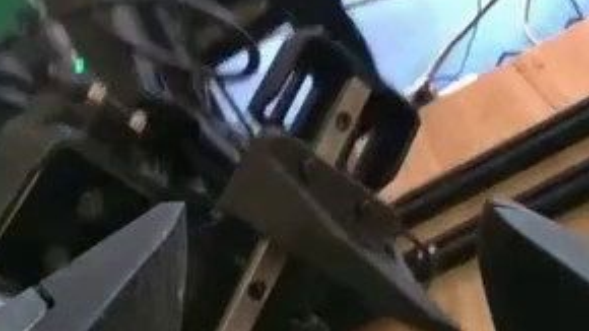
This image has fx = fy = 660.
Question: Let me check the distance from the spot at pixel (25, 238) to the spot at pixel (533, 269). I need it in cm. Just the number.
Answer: 14.7

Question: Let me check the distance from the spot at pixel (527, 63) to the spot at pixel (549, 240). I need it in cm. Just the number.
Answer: 54.7

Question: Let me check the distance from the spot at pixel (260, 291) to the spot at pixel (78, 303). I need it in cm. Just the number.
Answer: 13.3

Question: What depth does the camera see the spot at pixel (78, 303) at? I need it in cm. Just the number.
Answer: 6.9

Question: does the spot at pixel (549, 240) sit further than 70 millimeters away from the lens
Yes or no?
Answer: Yes

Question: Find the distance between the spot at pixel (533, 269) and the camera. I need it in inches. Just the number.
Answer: 3.4

